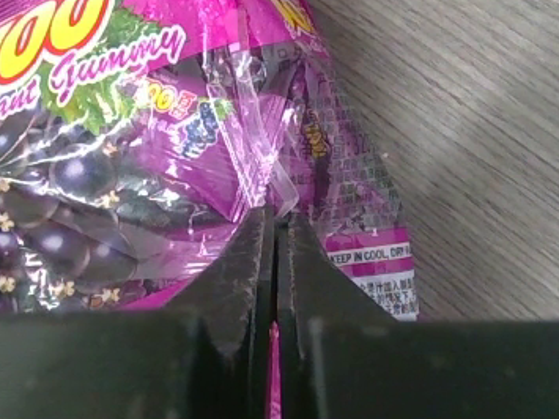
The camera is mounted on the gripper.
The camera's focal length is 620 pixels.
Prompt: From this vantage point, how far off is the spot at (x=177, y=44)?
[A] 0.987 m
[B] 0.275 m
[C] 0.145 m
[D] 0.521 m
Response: C

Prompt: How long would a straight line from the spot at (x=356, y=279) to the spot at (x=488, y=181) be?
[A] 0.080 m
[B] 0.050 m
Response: B

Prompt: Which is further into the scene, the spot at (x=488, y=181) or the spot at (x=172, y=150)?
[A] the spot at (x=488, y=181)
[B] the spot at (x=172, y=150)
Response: A

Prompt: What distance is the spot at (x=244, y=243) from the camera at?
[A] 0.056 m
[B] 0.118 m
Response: B

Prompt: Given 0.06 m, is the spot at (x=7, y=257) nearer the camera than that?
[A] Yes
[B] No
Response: B

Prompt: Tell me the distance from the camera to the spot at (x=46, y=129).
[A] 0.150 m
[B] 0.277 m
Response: A

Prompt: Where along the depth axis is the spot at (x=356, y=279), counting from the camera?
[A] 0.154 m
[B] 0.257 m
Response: A

